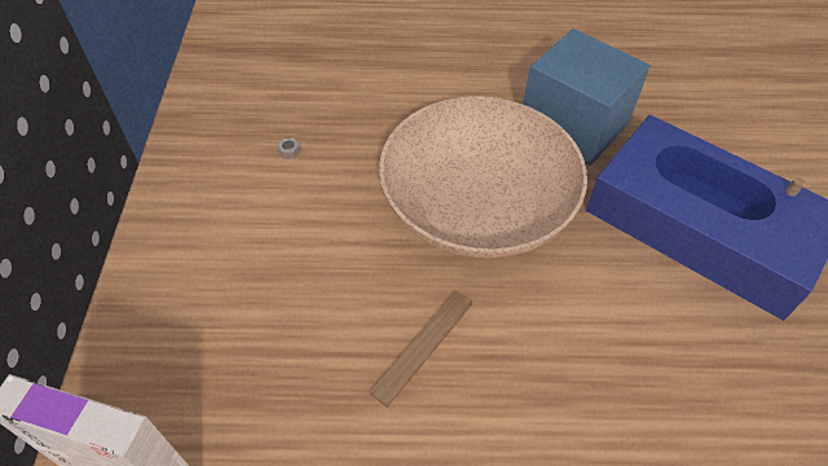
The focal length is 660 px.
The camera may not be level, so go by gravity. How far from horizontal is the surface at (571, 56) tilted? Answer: 0°
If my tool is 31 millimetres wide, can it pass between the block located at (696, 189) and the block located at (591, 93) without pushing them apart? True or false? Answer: false
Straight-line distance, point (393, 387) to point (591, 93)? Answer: 213 millimetres
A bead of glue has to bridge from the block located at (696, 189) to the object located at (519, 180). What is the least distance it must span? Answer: 8 millimetres
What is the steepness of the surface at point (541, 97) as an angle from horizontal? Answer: 90°
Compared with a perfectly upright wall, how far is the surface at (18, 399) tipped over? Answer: 90°
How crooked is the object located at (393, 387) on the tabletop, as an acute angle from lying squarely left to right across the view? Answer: 52°
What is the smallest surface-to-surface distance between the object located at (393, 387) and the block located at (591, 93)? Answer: 136 millimetres
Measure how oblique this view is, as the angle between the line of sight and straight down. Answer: 36°
